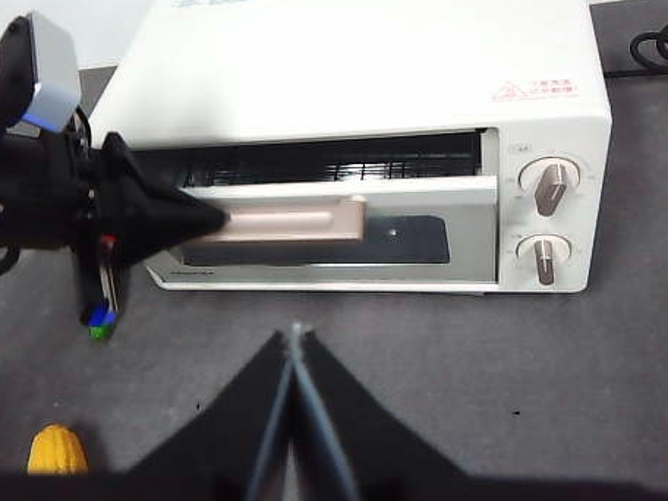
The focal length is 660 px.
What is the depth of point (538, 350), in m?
0.514
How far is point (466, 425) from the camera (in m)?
0.486
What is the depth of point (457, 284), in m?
0.529
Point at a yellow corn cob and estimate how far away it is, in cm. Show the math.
Pixel: (57, 453)
Endpoints: (31, 449), (81, 449)
Apparent span = 81 − 31 = 50 px
True span ≈ 3.6 cm
Distance = focal length × true span ÷ apparent span = 660 × 3.6 ÷ 50 = 47.5 cm
